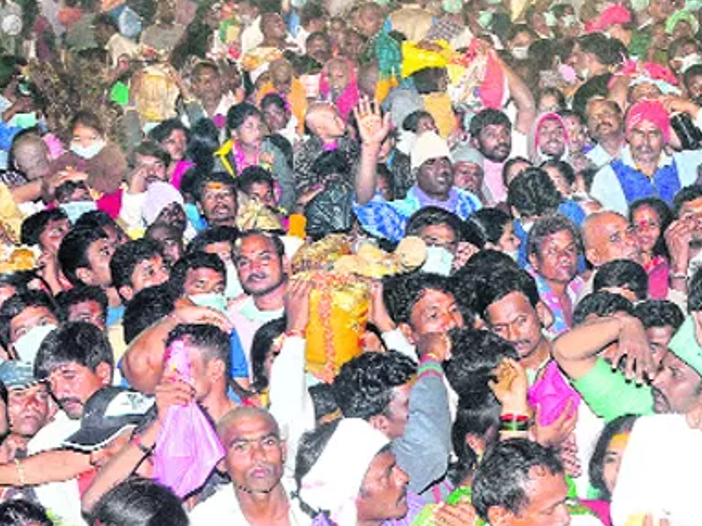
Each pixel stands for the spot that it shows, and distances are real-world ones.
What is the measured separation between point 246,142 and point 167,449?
4.03 m

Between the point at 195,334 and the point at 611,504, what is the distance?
62.8 inches

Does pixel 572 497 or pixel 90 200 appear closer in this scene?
pixel 572 497

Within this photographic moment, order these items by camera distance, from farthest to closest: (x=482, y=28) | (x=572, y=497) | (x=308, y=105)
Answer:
1. (x=482, y=28)
2. (x=308, y=105)
3. (x=572, y=497)

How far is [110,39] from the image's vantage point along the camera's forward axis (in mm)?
11965

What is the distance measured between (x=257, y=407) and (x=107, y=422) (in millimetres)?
547

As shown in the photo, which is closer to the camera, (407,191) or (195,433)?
(195,433)

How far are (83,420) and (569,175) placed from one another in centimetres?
322

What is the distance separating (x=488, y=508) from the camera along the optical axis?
3585 millimetres

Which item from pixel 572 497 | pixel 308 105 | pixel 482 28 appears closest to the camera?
pixel 572 497

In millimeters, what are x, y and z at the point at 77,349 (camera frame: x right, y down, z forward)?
(-971, 307, 4898)

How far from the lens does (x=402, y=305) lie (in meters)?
5.12

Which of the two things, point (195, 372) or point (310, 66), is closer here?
point (195, 372)

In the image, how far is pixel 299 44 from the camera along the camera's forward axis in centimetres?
1167

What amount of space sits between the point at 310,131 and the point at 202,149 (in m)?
0.66

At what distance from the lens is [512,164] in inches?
280

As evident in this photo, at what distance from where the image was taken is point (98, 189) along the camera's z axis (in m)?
7.50

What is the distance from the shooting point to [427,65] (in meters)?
8.30

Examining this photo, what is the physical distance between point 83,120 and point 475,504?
16.8 feet

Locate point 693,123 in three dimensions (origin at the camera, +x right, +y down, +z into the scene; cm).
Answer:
(191, -78, 757)

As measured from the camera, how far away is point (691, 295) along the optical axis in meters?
4.85

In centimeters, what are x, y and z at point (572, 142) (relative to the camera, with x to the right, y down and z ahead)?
(124, -67, 758)

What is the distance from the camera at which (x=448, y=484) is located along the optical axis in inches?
174
